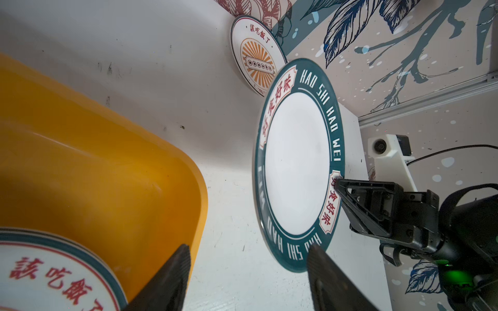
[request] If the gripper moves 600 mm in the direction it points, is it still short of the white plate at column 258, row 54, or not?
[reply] Nope
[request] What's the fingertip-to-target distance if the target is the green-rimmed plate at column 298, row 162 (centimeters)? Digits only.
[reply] 11
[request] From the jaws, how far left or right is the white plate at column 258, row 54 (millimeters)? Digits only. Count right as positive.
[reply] 28
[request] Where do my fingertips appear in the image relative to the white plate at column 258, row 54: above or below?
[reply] Below
